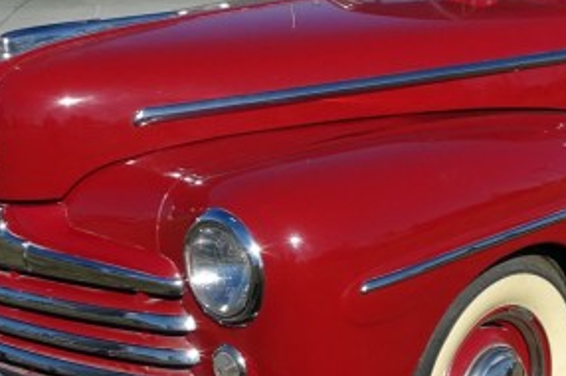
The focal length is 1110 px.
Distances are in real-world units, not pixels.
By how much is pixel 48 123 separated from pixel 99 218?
267mm

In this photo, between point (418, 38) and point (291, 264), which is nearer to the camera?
point (291, 264)

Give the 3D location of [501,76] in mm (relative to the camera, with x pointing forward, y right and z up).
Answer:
(2894, 579, 296)

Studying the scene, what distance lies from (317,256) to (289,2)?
4.48 feet

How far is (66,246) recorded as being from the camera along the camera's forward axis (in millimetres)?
2565

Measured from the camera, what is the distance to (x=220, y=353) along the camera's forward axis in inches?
91.7

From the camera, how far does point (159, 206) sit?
8.13 ft

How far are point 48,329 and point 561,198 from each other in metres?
1.22

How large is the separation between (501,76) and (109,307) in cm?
118

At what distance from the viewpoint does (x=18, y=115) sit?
2668mm

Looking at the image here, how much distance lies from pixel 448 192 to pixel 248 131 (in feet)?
1.81

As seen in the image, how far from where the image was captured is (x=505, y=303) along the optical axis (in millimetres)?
2613

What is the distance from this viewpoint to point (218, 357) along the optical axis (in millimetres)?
2334

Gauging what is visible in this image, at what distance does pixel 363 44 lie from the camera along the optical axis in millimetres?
2848

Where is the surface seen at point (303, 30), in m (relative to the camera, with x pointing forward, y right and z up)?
(2.93, 0.06, 0.42)

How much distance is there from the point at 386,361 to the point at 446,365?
9.6 inches

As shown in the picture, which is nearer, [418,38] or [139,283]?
[139,283]

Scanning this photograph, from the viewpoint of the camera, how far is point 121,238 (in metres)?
2.52

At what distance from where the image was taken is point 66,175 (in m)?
2.66

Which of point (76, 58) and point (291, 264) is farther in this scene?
point (76, 58)

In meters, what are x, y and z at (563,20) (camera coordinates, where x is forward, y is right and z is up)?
(3.02, 0.78, 0.47)
